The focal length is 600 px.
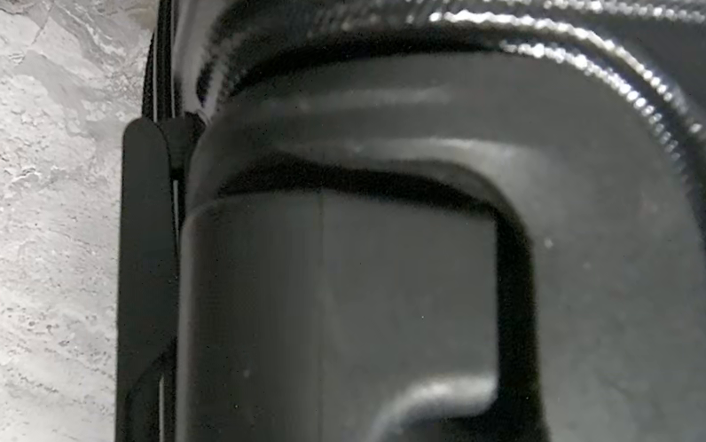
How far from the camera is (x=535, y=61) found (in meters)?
0.080

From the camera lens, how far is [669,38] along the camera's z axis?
88mm

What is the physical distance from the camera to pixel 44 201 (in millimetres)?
279

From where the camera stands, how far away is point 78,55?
295 mm

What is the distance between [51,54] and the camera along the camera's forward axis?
291 millimetres

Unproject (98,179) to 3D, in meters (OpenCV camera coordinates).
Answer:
(-0.128, -0.019, 0.288)

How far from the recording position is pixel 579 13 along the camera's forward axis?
0.271 feet

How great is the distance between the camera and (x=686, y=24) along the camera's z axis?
0.089 meters

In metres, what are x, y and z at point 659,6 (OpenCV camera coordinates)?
(0.039, -0.026, 0.088)

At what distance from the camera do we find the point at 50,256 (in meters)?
0.276

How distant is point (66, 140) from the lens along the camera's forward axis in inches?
11.29
